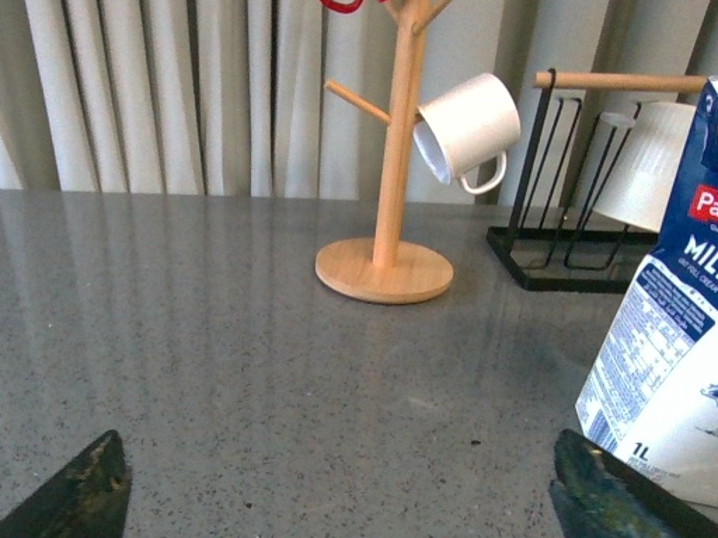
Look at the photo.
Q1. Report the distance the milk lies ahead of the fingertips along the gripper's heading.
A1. 15.2 cm.

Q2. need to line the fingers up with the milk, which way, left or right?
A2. Right.

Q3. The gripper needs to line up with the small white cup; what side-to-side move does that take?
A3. Right by 14.2 cm.

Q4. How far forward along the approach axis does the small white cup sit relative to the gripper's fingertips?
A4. 38.0 cm.

